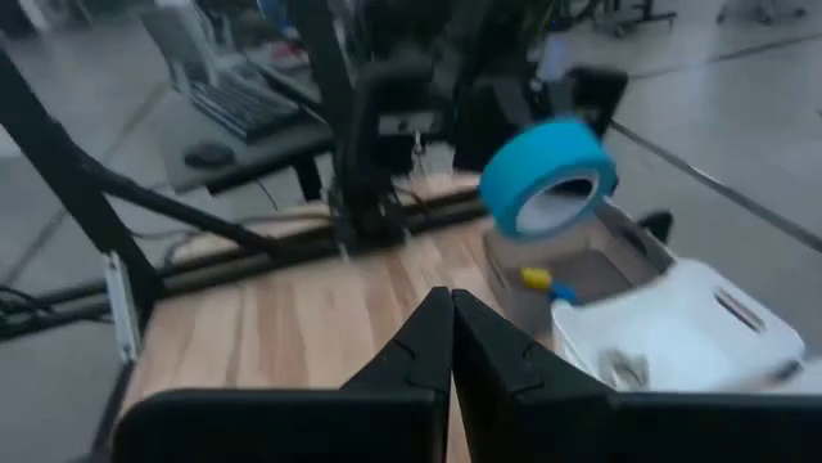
Determine whether the blue tape roll is narrower than 0.026m.
A. No B. Yes
-> A
Please tell me the depth of the blue tape roll as seen from the camera.
A. 0.29m B. 0.11m C. 0.18m
-> C
